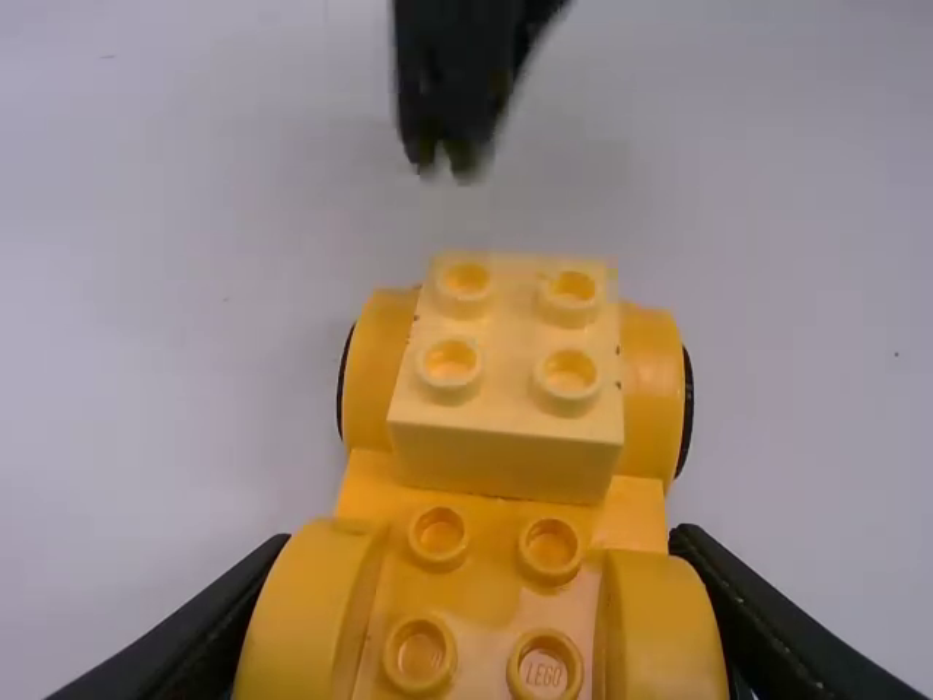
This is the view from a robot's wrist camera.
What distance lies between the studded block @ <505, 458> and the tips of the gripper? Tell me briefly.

The gap from the gripper tips to the studded block @ <505, 458> is around 2.4 cm.

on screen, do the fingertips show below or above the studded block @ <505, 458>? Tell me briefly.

In the photo, the fingertips are below the studded block @ <505, 458>.

